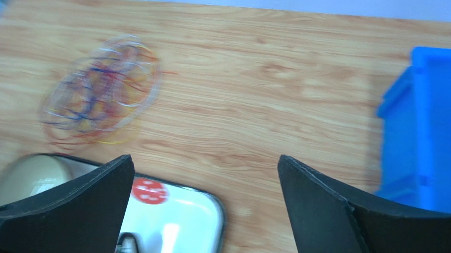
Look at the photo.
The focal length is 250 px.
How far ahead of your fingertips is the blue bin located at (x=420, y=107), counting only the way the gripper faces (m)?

0.113

